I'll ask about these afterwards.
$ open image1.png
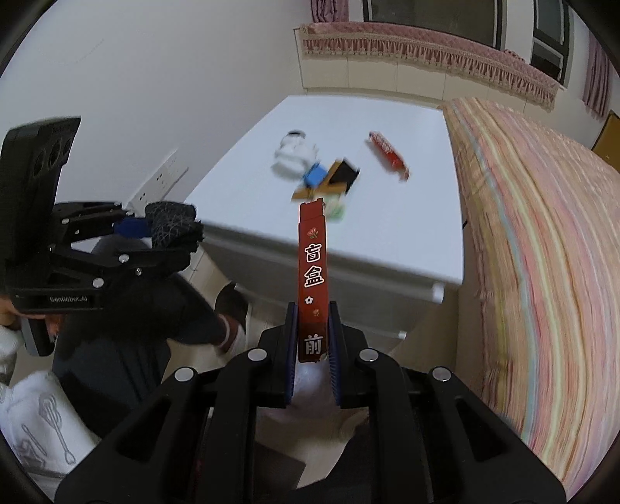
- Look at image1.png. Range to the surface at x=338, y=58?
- The distance between the camera and the surface at x=338, y=58 comes out to 121.9 centimetres.
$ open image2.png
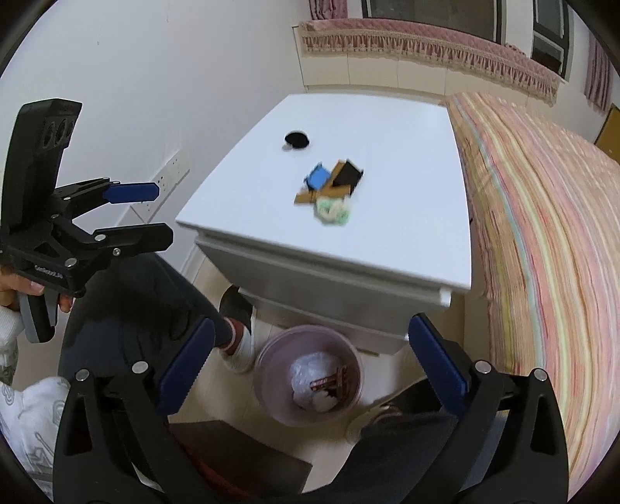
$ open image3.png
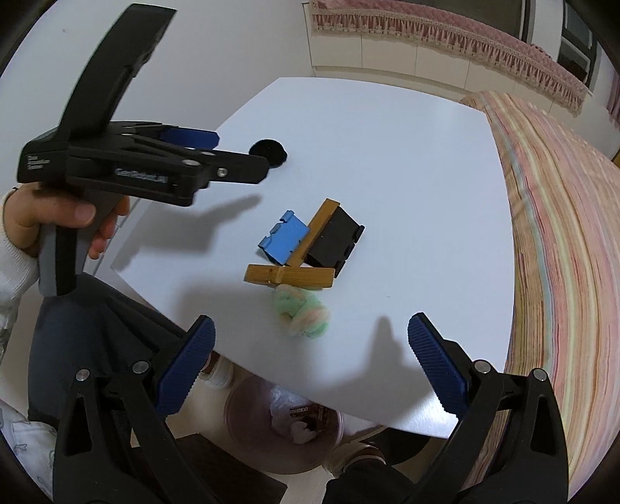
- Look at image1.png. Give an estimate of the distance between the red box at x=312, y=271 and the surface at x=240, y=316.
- The vector from the red box at x=312, y=271 to the surface at x=240, y=316 has a length of 58.6 centimetres.
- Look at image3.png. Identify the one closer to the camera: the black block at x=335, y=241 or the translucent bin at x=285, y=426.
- Looking at the black block at x=335, y=241 and the translucent bin at x=285, y=426, what sits nearer the lens is the black block.
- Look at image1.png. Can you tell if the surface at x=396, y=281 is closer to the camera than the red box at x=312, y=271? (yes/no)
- no
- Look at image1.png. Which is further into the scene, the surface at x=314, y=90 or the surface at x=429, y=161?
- Between the surface at x=314, y=90 and the surface at x=429, y=161, the greater distance from the camera belongs to the surface at x=314, y=90.
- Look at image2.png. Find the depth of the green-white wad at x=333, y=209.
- The depth of the green-white wad at x=333, y=209 is 22.2 centimetres.
